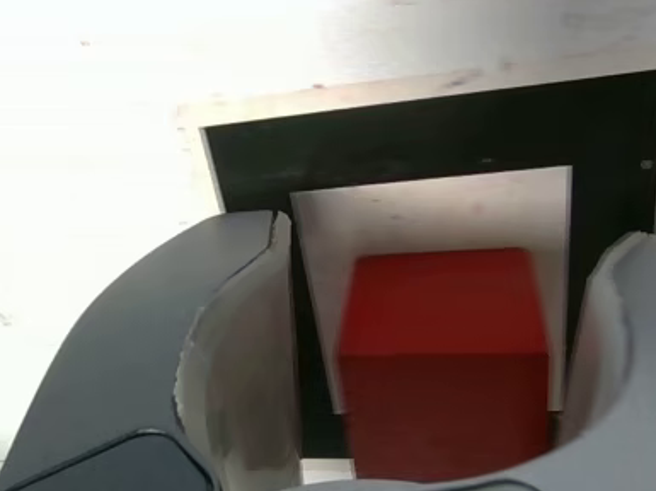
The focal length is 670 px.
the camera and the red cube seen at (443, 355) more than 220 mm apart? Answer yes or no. no
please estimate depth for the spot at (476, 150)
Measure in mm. roughly 148 mm
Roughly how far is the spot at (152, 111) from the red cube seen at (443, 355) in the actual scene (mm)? roughly 85 mm
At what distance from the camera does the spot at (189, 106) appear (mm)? roughly 151 mm
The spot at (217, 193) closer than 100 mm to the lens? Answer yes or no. no
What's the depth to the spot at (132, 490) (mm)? roughly 67 mm
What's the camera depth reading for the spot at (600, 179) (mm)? roughly 147 mm
